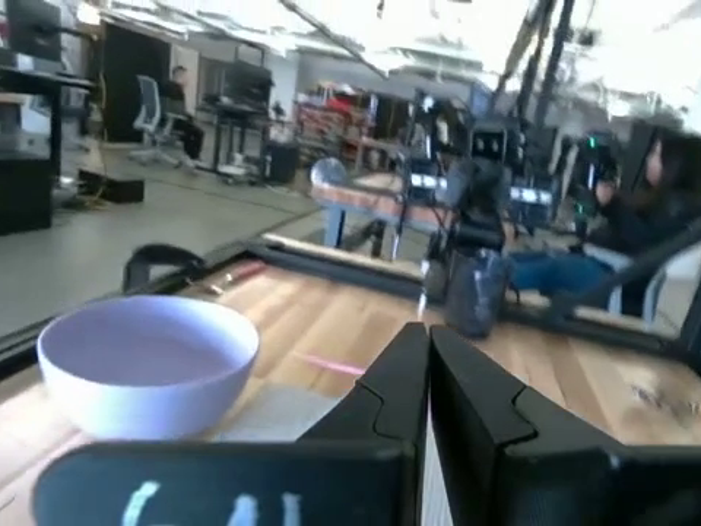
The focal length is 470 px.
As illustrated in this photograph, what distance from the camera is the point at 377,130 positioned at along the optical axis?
4915mm

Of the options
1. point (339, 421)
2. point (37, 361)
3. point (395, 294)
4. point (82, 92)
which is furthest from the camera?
point (82, 92)

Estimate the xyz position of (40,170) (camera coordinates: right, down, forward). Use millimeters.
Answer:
(-2236, -671, 3610)

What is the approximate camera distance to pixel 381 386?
7.3 cm

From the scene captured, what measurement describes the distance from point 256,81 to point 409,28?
1.795 m

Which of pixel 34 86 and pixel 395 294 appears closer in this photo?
pixel 395 294

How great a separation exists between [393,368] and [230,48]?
19.018 feet

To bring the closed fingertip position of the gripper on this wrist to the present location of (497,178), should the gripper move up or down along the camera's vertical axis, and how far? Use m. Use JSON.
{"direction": "up", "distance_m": 0.123}

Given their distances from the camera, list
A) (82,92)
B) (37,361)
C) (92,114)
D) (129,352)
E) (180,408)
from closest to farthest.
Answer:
1. (180,408)
2. (129,352)
3. (37,361)
4. (82,92)
5. (92,114)

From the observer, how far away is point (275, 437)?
1.390 ft

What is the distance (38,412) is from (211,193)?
5294 millimetres

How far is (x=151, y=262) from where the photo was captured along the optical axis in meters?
0.723

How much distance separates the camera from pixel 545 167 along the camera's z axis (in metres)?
0.566

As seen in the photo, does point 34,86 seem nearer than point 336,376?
No

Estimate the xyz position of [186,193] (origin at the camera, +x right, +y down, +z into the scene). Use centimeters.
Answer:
(-182.5, -77.7, 547.5)

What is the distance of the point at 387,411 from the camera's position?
0.212 feet

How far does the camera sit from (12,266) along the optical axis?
3.089 metres

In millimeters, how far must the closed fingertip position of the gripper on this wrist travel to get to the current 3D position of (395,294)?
739

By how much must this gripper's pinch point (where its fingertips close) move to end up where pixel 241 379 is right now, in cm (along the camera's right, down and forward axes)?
(-10.4, 7.1, 27.1)

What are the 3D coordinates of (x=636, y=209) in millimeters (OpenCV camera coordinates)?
(1216, -228, 1908)

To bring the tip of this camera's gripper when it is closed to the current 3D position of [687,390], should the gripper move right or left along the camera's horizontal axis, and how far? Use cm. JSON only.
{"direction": "right", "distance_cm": 47.3}

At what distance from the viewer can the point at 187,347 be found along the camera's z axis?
45.6 centimetres

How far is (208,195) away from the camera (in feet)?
17.928

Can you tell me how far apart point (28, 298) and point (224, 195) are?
294.2cm

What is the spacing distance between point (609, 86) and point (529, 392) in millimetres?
4137

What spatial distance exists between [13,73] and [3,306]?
230.5 cm

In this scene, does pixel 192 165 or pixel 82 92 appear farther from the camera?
pixel 192 165
